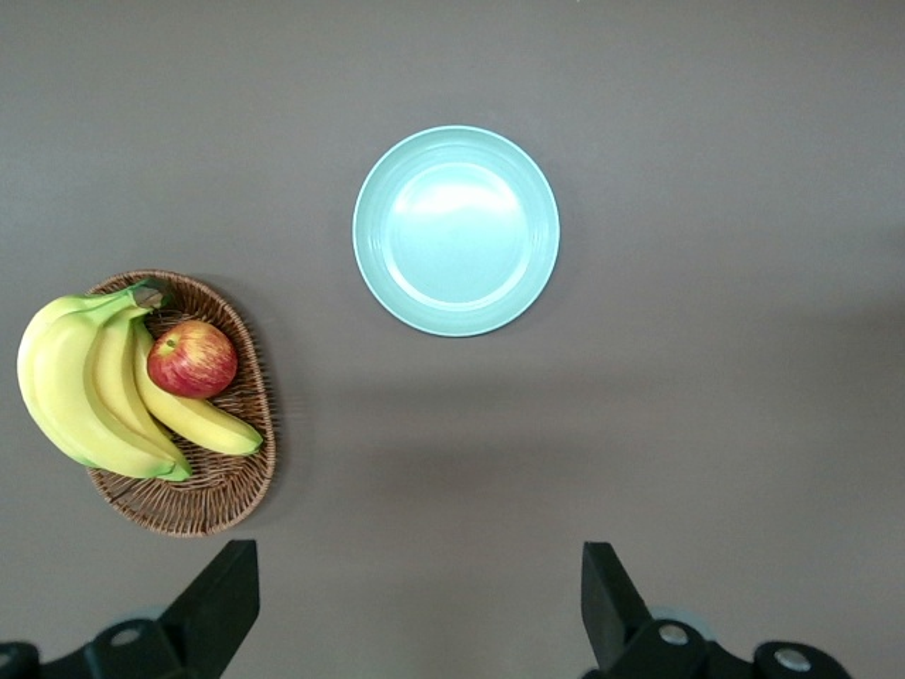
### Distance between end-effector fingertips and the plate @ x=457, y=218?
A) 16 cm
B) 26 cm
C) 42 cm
C

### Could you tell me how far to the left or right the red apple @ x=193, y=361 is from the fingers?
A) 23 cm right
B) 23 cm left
B

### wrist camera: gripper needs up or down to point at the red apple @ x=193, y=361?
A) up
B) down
A

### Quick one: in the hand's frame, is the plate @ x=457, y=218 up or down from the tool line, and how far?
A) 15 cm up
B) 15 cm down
A

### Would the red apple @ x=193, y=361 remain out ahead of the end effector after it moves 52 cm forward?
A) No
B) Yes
A

